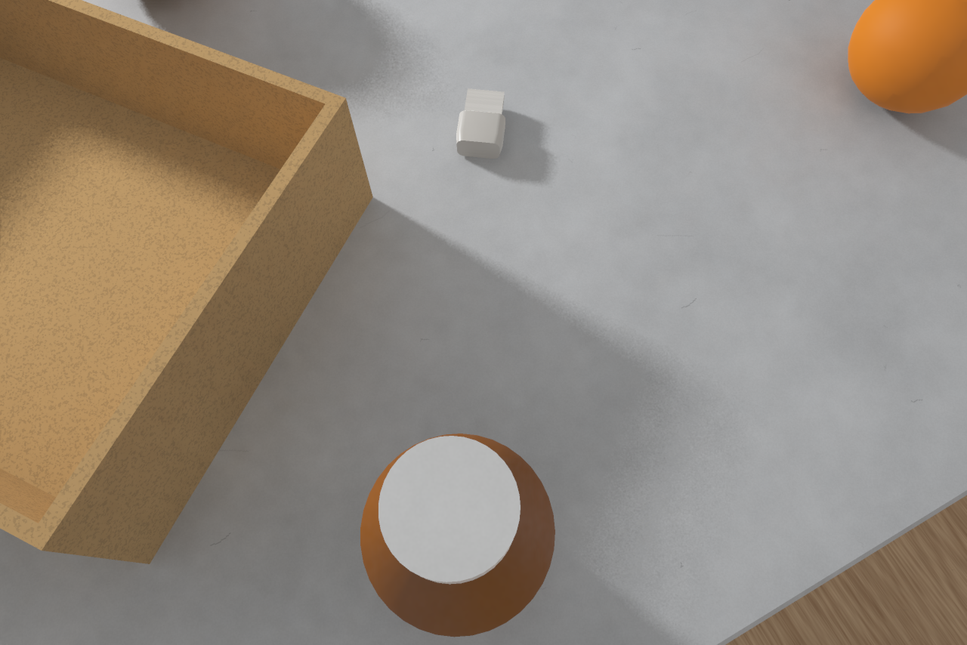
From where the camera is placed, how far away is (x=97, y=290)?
33.0cm

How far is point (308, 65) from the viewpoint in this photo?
389mm

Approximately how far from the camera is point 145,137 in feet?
1.200

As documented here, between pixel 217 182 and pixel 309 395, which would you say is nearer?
pixel 309 395

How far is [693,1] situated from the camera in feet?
1.338

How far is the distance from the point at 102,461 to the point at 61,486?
91 millimetres

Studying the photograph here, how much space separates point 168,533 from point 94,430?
0.196ft

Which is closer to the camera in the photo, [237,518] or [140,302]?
[237,518]

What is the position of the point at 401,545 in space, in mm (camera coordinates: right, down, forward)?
(-17, 46, 139)

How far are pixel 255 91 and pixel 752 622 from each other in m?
0.310

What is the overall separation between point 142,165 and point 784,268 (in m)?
0.338

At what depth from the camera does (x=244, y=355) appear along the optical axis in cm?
29.0

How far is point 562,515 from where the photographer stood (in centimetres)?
29.1

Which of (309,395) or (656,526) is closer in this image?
(656,526)

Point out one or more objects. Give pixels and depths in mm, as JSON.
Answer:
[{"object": "bottle", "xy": [457, 535], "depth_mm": 139}]

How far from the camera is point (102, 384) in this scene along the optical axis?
1.021ft

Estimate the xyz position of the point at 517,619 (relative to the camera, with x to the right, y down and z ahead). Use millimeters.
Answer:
(14, 121, 275)

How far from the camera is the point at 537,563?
174 mm
